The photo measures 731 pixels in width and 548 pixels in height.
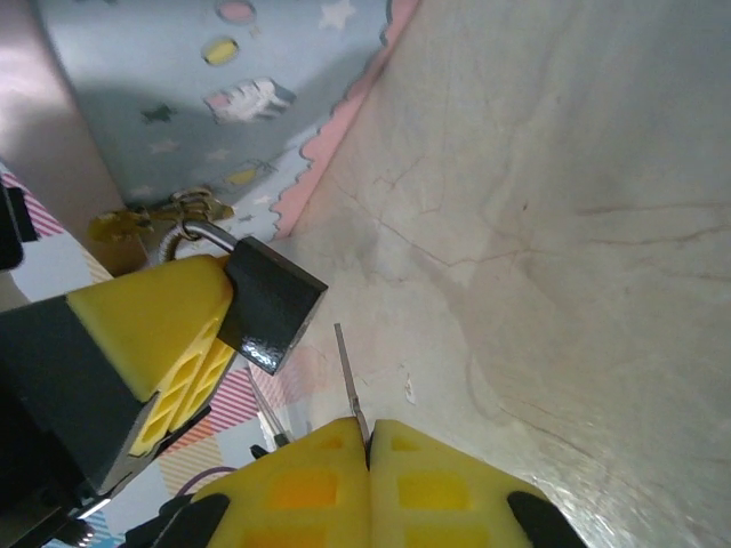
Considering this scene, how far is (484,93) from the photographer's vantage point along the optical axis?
0.072 meters

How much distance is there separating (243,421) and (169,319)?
0.653m

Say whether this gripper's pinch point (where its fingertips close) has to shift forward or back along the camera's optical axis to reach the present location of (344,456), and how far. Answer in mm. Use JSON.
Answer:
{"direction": "back", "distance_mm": 18}

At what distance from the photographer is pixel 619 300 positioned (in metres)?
0.061

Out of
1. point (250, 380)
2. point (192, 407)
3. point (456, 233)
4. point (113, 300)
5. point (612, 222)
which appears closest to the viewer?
point (612, 222)

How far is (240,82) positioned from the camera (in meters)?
0.086

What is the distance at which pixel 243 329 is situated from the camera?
0.127m

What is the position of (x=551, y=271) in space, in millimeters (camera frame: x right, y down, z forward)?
(30, -1, 71)

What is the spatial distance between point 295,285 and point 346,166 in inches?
1.51

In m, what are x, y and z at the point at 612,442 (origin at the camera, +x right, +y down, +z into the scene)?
(0.039, 0.026, 0.069)

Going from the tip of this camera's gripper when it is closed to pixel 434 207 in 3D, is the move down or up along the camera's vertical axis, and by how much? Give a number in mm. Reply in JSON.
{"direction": "up", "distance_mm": 50}

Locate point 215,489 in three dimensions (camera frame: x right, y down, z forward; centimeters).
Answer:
(-2.1, 3.2, 6.6)

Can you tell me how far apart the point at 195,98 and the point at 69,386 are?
82mm

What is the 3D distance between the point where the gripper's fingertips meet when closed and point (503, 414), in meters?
0.029

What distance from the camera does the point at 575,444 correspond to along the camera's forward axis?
77 millimetres

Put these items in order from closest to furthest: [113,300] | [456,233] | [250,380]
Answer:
[456,233], [113,300], [250,380]

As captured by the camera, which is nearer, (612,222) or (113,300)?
(612,222)

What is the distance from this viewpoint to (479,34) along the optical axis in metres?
0.070

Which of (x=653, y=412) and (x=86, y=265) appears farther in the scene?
(x=86, y=265)

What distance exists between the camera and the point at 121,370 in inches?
4.35

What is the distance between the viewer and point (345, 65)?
92 millimetres

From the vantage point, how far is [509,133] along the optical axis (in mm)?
70

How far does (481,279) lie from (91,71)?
76mm

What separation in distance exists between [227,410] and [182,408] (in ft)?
1.988

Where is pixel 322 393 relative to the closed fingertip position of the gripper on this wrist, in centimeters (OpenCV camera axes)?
(-2.2, 3.1, 15.9)

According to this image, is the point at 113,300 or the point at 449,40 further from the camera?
the point at 113,300
